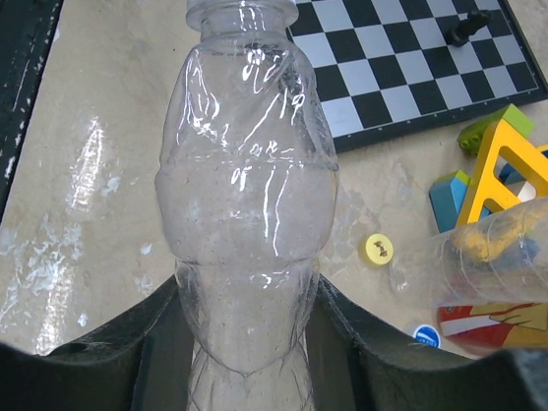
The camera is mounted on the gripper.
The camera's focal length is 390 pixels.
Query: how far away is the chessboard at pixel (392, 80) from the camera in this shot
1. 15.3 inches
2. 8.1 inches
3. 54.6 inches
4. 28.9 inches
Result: 1.
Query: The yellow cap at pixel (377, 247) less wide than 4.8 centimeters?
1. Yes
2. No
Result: 1.
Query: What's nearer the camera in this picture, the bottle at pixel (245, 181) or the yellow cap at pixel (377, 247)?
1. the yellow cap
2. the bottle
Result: 2.
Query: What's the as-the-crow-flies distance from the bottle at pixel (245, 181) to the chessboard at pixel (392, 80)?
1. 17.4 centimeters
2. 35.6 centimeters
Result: 2.
